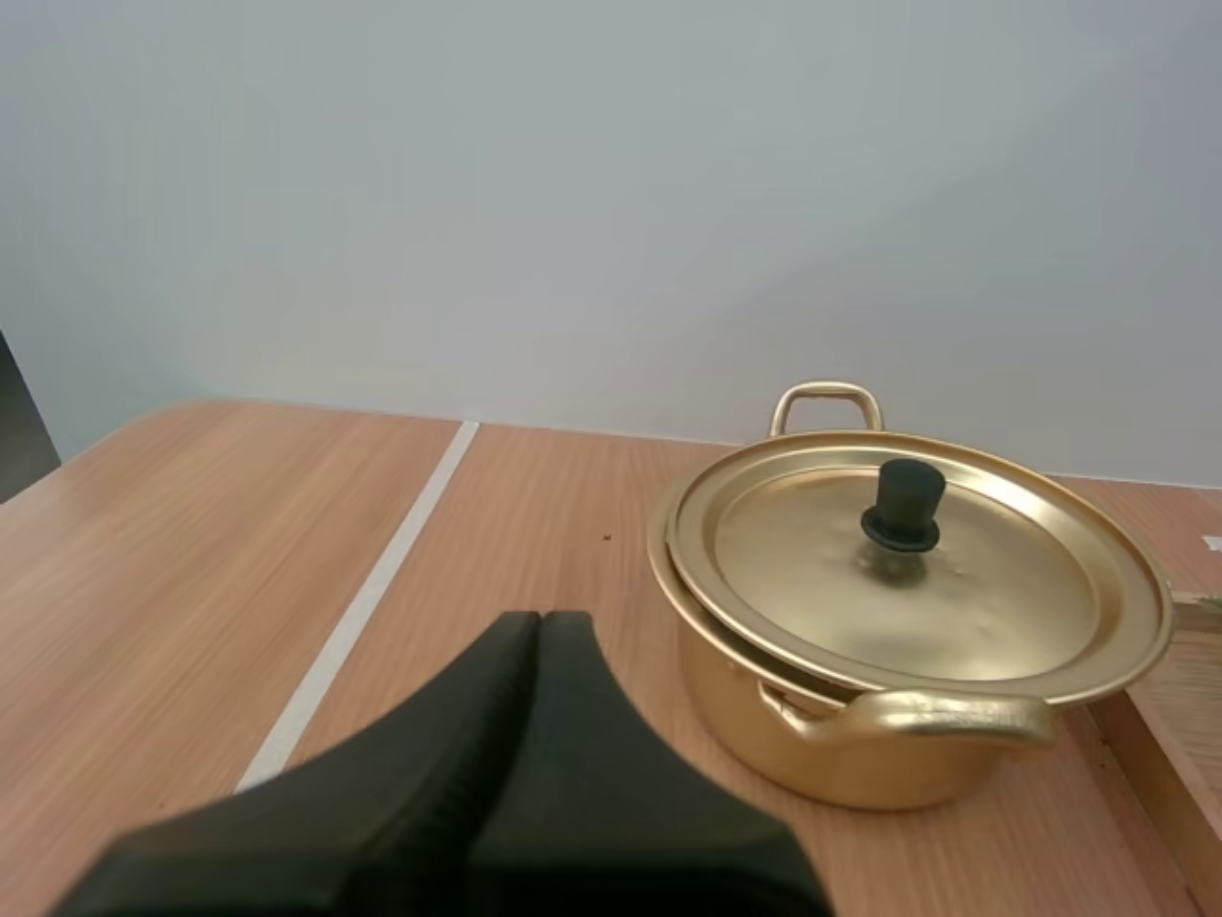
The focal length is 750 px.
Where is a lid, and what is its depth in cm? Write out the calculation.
Position in the image: (940, 572)
Endpoints: (707, 470), (1135, 677)
Size in pixels = sqrt((1135 - 707)^2 + (677 - 470)^2) = 475 px
Physical size ≈ 16.7 cm
Distance from the camera = focal length * physical size / size in pixels = 750 * 16.7 / 475 = 26.4 cm
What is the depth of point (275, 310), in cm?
48.1
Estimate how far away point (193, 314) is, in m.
0.490
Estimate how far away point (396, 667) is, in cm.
30.9
